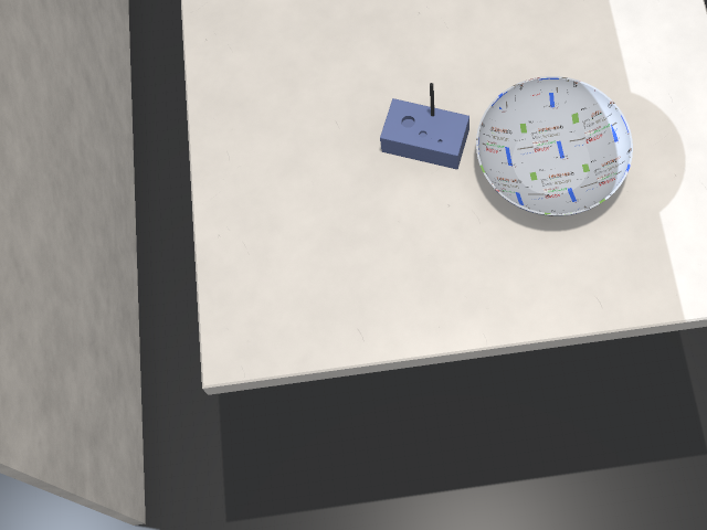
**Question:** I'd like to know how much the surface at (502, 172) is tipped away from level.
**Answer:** about 36°

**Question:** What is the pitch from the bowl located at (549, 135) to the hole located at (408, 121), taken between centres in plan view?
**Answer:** about 15.2 cm

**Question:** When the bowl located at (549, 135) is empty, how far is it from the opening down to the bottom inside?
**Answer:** about 3.6 cm

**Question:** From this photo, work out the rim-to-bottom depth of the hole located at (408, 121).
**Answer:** about 0.7 cm

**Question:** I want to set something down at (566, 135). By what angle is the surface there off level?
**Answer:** about 2°

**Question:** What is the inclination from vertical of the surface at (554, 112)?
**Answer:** about 56°

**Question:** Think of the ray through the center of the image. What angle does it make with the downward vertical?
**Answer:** about 22°

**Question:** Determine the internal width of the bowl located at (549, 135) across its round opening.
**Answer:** about 15.4 cm

